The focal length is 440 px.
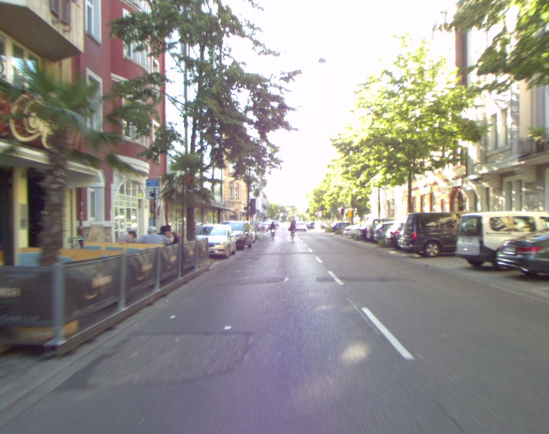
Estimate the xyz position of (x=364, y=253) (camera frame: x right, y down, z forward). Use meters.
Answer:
(4.70, 1.91, 22.60)

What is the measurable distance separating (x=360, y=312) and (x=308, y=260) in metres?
10.7

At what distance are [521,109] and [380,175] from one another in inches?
384

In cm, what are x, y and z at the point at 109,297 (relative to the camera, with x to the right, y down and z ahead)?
(-241, 119, 650)

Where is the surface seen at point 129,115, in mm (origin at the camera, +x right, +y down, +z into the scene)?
(-1790, -1253, 5565)

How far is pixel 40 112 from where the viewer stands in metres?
5.24

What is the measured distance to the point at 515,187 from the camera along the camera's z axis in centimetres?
2370

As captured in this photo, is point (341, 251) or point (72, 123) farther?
point (341, 251)

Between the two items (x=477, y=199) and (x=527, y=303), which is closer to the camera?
(x=527, y=303)

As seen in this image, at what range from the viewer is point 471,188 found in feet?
95.9

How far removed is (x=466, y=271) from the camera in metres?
13.9

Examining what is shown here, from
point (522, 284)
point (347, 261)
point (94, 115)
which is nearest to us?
point (94, 115)

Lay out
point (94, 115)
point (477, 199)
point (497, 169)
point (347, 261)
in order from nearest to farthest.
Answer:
point (94, 115) → point (347, 261) → point (497, 169) → point (477, 199)

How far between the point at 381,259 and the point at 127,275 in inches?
538

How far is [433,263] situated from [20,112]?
15005mm

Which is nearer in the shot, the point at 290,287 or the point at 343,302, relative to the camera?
the point at 343,302

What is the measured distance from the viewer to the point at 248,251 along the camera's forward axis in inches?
1005

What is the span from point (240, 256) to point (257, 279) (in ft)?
30.7

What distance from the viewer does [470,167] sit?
29.6m

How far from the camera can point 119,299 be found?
6.91 metres

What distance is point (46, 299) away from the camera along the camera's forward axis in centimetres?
504

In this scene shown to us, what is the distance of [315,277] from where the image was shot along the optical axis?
42.9ft

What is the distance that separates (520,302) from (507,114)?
18.2 meters
